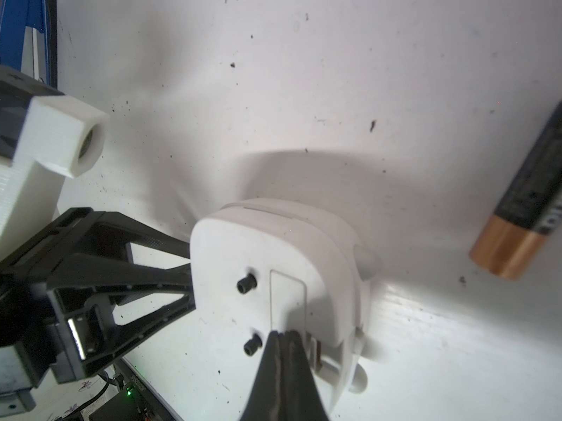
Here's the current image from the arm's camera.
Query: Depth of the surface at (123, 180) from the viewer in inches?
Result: 9.5 inches.
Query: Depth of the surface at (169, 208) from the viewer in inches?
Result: 7.9 inches.
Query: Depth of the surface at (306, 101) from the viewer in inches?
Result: 4.2 inches.
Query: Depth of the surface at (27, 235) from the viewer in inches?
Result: 5.0 inches.
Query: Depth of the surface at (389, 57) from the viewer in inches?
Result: 3.4 inches.
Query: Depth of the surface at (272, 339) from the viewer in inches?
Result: 3.4 inches.
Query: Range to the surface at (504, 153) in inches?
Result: 3.0 inches.
